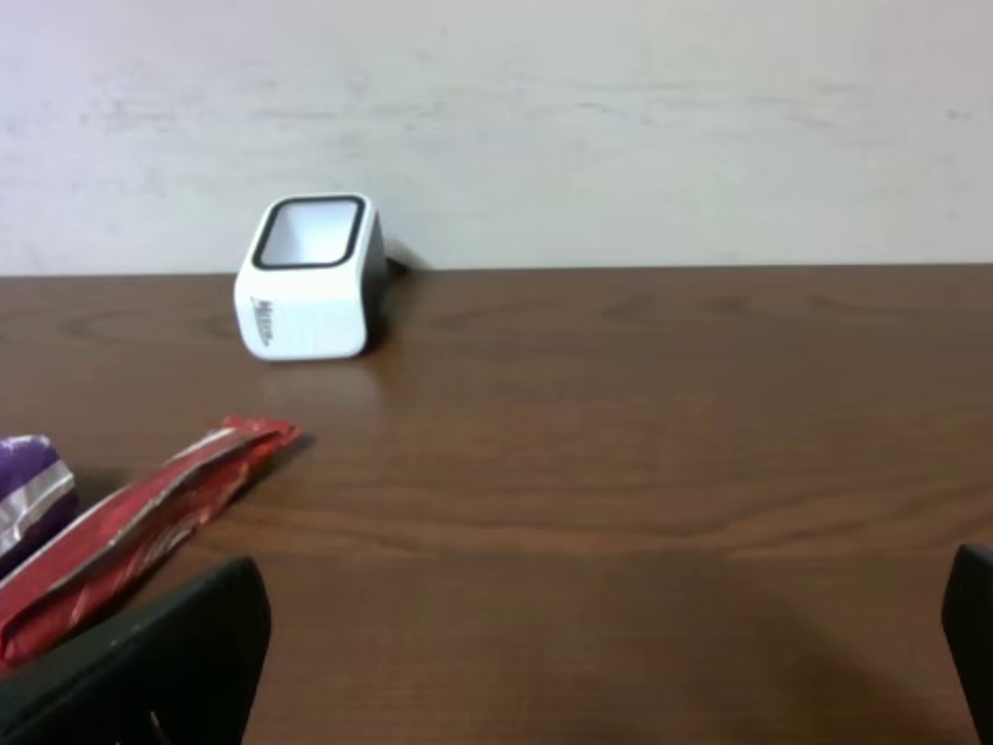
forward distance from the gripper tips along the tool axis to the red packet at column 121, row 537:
16 centimeters
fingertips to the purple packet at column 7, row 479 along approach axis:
19 centimeters
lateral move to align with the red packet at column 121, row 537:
Left: 21 centimeters
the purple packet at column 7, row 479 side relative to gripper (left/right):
Left
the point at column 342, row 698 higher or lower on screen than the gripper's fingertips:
Lower
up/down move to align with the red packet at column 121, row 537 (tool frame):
Down: 12 centimeters
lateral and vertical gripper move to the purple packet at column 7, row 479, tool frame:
Left: 27 centimeters / down: 10 centimeters
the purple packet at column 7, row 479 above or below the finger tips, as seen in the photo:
Above
